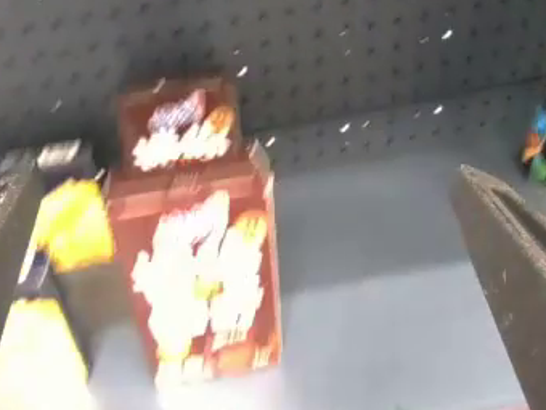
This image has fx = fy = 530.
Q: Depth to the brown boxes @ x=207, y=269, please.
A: 11.6 inches
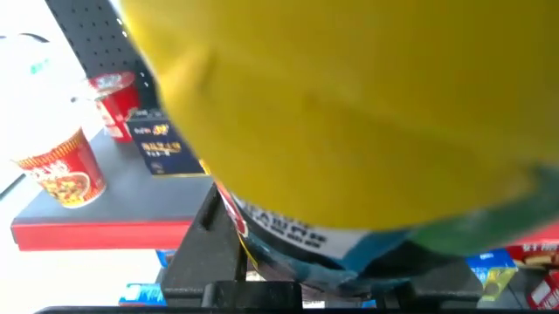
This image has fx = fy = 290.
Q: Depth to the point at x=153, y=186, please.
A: 16.6 inches
